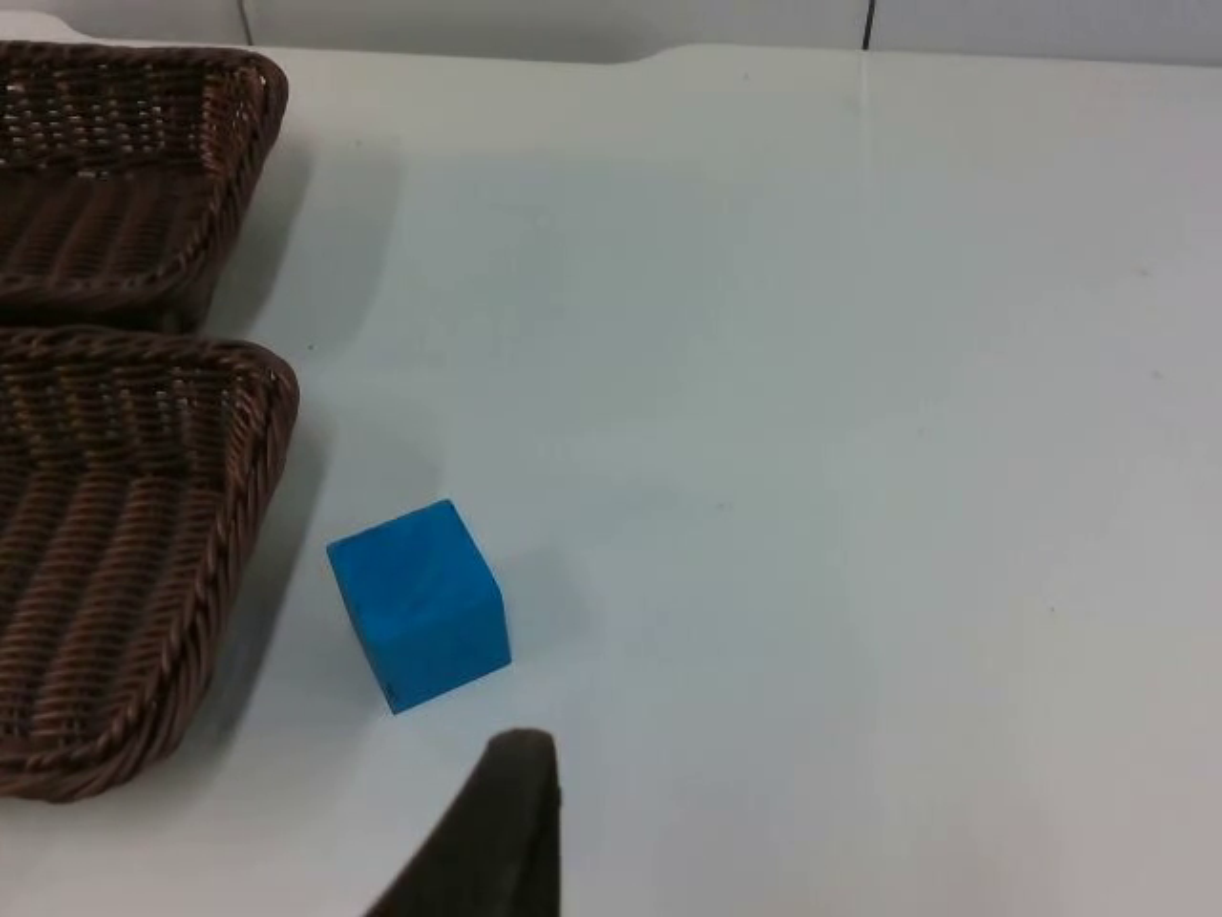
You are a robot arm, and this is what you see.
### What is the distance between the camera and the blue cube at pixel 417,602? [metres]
0.407 metres

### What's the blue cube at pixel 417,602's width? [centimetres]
5.1 centimetres

